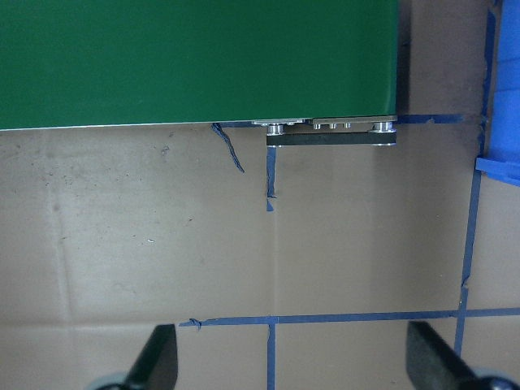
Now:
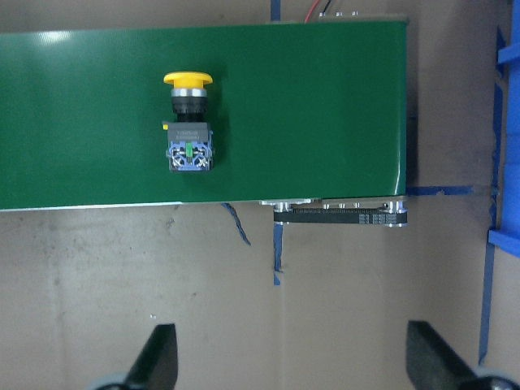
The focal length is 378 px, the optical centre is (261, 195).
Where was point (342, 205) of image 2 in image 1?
[333, 126]
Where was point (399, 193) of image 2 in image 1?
[389, 113]
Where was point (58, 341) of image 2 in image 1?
[59, 265]
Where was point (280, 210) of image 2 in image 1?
[273, 133]
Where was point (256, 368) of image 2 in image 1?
[250, 290]
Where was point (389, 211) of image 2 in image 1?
[379, 131]
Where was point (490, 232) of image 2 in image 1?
[477, 160]
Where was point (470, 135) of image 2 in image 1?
[461, 62]
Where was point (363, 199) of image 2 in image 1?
[354, 119]
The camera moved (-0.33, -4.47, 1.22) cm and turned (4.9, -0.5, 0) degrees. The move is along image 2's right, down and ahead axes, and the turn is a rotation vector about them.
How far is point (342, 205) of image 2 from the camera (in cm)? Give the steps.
Same point in image 1: (333, 126)
Lens distortion: small
With the camera's turn undone = (333, 126) rotated by (-4.9, 0.5, 0) degrees = (336, 159)
Parallax in y = 159 − 205 = -46 px
Pixels from centre = 159 − 195 = -36 px
Depth = (focal length × move down − pixels from centre × move ahead) ÷ parallax = (378 × (-4.47) − (-36) × 1.22) ÷ (-46) = (-1689.66 − (-43.92)) ÷ (-46) = -1645.74 ÷ (-46) = 35.8 cm
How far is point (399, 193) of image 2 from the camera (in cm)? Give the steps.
Same point in image 1: (389, 113)
Lens distortion: small
With the camera's turn undone = (389, 113) rotated by (-4.9, 0.5, 0) degrees = (391, 146)
Parallax in y = 146 − 193 = -47 px
Pixels from centre = 146 − 195 = -49 px
Depth = (focal length × move down − pixels from centre × move ahead) ÷ parallax = (378 × (-4.47) − (-49) × 1.22) ÷ (-47) = (-1689.66 − (-59.78)) ÷ (-47) = -1629.88 ÷ (-47) = 34.7 cm
